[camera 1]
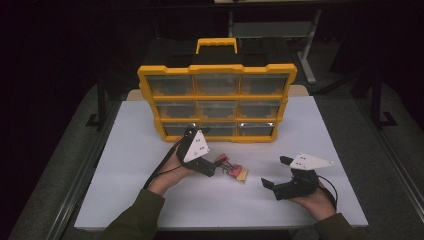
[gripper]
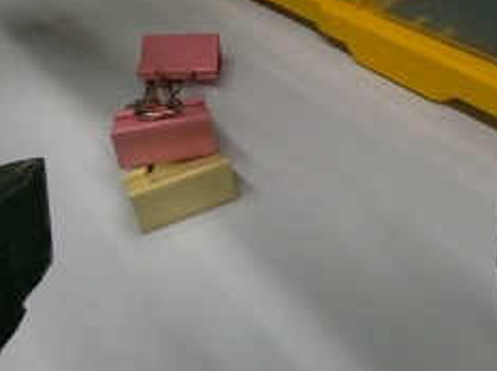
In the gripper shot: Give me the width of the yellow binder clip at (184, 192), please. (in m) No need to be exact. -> 0.02 m
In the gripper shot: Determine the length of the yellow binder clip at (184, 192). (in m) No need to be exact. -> 0.04 m
